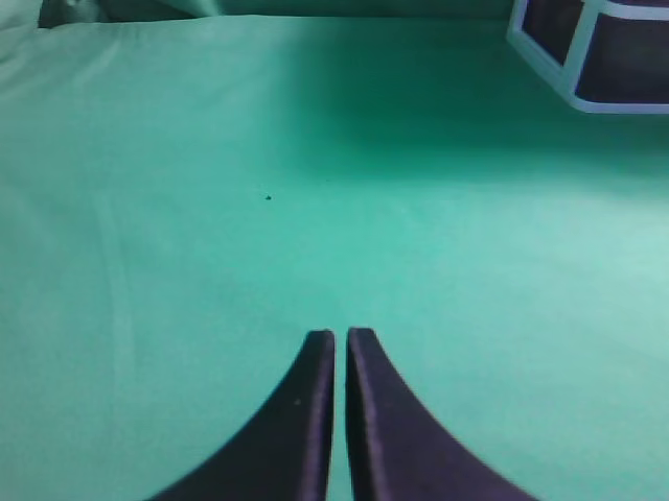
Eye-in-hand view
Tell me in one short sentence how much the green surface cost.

I can't tell its price from the photo.

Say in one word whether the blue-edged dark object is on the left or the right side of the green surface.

Right

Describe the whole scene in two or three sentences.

A mostly bare green surface fills the view, with a small dark speck on it and a shadowed band towards the back. A dark object with a light blue edge is partly visible in the top right corner. Two dark, tapering gripper fingers reach in from the bottom of the photo.

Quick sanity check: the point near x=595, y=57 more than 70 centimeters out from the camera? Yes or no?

No

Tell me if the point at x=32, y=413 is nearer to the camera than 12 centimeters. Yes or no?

No

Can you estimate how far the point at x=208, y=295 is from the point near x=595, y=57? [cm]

44.1

